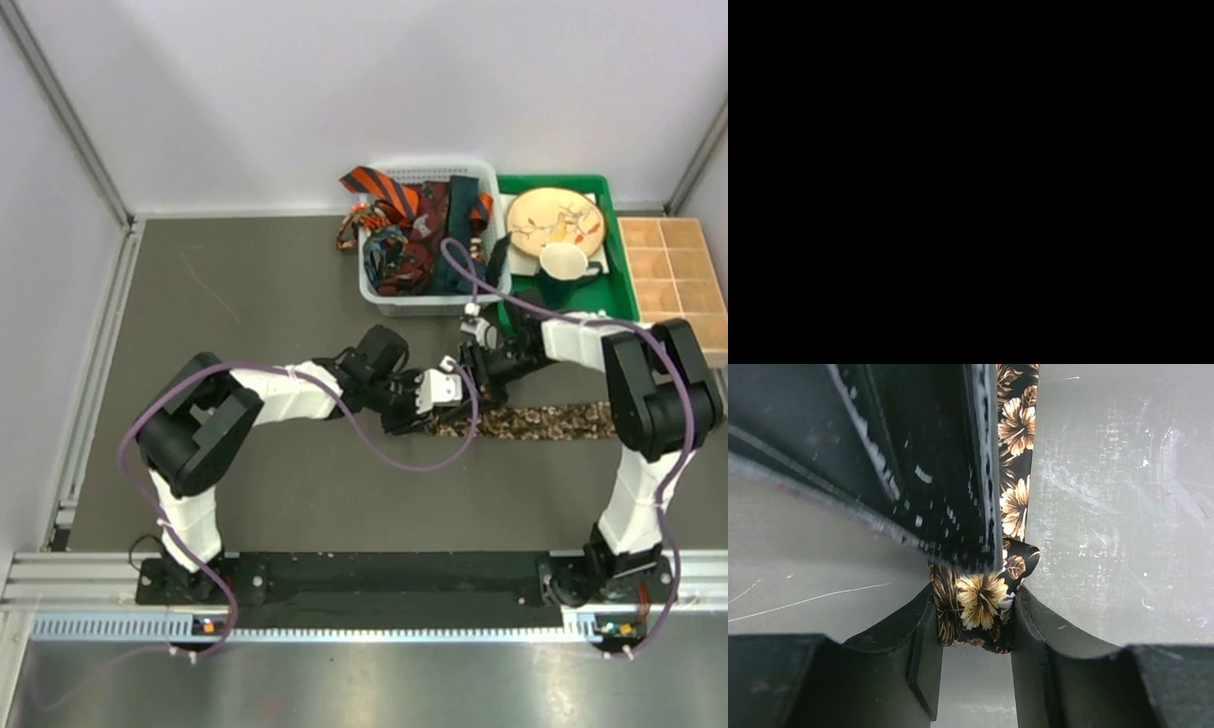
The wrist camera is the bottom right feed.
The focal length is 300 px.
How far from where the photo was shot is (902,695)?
0.066m

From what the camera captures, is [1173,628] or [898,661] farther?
[1173,628]

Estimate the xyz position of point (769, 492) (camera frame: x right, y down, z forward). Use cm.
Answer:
(-10.9, -2.8, 15.6)

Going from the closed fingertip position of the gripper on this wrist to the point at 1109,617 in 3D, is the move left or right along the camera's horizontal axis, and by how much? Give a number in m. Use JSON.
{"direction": "right", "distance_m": 0.067}

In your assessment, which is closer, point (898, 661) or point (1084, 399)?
point (898, 661)

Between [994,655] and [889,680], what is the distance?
0.352 feet

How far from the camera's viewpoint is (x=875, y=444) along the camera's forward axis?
0.203 ft

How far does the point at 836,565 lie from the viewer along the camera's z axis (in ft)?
0.516

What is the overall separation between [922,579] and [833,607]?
0.052 m

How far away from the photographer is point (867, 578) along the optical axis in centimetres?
15.7

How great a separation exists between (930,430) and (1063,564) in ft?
0.355

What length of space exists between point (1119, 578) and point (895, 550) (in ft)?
0.378

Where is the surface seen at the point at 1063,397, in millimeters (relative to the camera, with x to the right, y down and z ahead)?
(43, -72, 142)

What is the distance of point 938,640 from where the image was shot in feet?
0.390

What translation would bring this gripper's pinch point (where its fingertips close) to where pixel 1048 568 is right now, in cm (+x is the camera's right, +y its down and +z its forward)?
(3.6, -0.8, 0.1)

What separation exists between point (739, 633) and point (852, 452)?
0.547ft

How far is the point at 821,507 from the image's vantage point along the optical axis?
0.509 feet

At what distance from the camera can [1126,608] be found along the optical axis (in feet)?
0.488

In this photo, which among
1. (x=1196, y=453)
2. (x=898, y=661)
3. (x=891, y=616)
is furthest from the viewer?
(x=1196, y=453)

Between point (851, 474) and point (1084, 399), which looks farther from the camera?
point (1084, 399)

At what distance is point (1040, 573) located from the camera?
0.493ft

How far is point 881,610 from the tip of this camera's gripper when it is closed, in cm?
5.4

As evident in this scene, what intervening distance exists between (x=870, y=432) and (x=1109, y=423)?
0.124 m

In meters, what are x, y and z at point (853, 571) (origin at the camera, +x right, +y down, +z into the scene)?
(-0.065, 0.014, 0.157)

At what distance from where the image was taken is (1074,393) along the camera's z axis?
14.2 cm

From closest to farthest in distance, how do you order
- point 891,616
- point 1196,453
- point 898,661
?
point 898,661 < point 891,616 < point 1196,453

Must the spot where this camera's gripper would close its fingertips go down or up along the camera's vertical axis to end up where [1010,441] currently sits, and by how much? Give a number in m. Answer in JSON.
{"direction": "up", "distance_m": 0.065}
